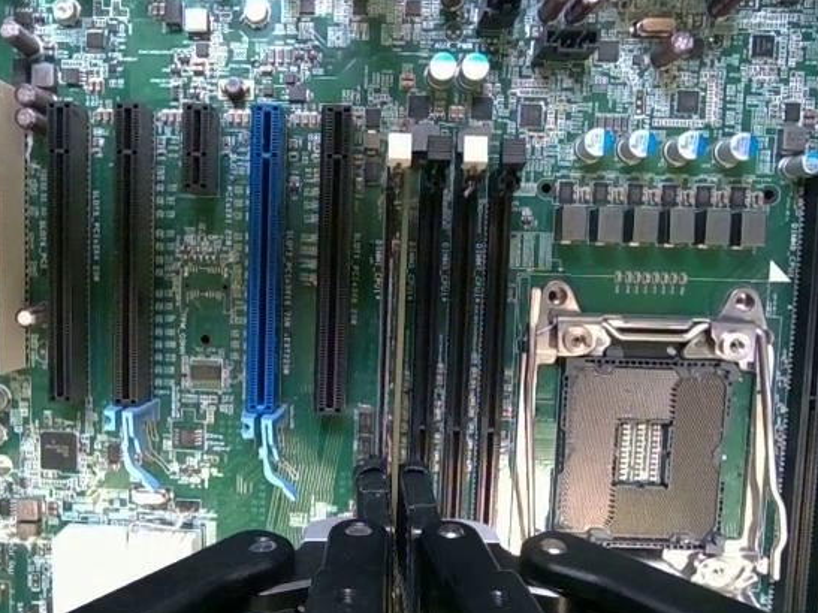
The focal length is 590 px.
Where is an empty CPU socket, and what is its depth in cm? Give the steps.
Position in the image: (645, 429)
Edges: (639, 542), (649, 359)
Span in the image = sqrt((649 - 639)^2 + (542 - 359)^2) = 183 px
Actual span: about 5.7 cm
Distance from the camera = focal length * actual span / span in the image = 590 * 5.7 / 183 = 18.4 cm
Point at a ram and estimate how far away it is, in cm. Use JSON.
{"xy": [391, 326], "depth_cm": 18.0}
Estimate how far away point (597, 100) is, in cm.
17.5
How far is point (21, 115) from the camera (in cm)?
16.9
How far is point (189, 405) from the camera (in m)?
0.18
